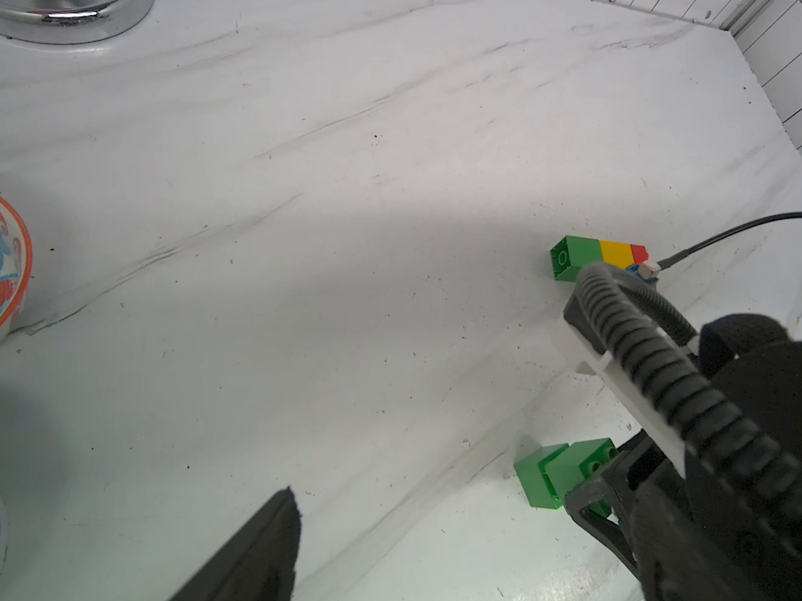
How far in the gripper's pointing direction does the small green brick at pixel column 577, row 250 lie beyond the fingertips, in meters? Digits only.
0.297
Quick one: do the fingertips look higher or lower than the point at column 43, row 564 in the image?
higher
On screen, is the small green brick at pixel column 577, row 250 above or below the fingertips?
above
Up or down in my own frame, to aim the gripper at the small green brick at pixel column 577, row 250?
down
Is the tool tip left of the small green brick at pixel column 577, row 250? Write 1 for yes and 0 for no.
1
